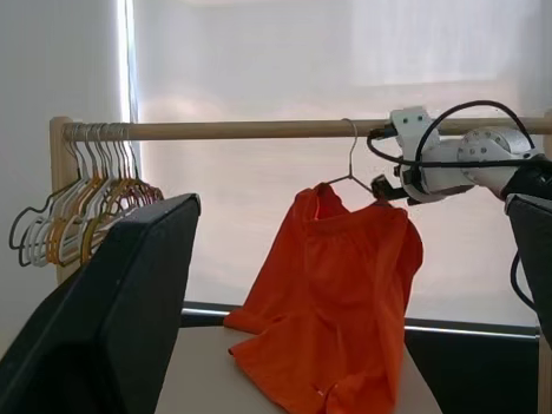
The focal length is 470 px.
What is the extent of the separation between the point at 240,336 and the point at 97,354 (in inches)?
25.82

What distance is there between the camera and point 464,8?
3.638 feet

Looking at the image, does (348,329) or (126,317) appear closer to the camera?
(126,317)

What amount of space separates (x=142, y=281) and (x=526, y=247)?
0.078 metres

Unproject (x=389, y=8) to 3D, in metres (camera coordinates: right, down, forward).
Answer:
(0.294, -0.514, 1.160)

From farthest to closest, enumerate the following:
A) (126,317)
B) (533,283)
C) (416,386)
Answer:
(416,386), (533,283), (126,317)

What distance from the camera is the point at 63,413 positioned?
6.4cm

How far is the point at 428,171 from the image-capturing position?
0.506m

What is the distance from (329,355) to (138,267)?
21.34 inches

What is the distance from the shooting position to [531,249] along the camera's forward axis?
9.4cm

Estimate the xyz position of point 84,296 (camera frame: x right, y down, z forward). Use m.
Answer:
(-0.026, 0.012, 0.067)

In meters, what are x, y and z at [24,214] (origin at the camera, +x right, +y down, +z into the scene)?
(-0.364, 0.010, 0.697)

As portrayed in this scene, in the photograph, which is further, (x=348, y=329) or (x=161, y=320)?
(x=348, y=329)

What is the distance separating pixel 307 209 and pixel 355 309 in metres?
0.197

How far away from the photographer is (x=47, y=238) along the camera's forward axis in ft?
2.142

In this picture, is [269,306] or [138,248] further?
[269,306]

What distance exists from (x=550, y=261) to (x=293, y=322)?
0.583 m

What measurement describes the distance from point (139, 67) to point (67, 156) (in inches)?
27.07

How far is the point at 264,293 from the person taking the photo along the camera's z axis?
76.9 cm

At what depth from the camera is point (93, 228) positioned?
0.684 meters

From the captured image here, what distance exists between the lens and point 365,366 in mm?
542

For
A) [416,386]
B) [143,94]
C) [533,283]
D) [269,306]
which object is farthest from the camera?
[143,94]

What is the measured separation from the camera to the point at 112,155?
77.5 cm
